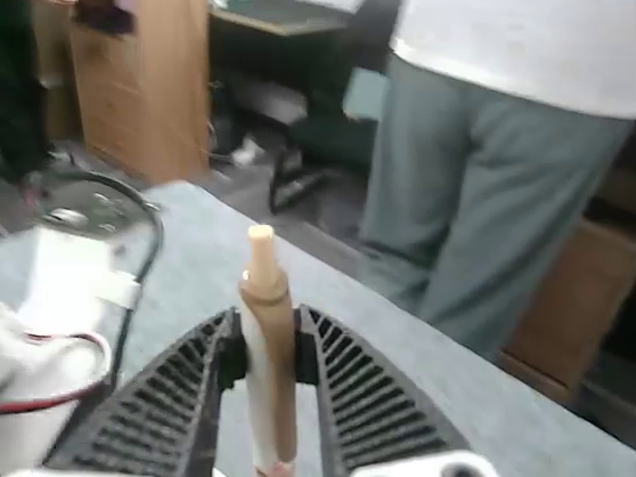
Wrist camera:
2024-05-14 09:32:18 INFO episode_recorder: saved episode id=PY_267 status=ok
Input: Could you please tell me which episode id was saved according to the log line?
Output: PY_267
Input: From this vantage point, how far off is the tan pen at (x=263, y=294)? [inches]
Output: 4.6 inches
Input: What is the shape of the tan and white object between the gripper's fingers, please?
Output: Long, thin and roughly cylindrical
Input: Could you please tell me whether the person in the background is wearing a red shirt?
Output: No, the person's top is white.
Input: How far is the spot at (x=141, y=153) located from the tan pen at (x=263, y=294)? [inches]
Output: 75.0 inches
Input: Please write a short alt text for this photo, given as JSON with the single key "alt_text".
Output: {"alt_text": "Black ridged gripper fingers around a slender tan and white object above a grey table, with a person standing behind it."}
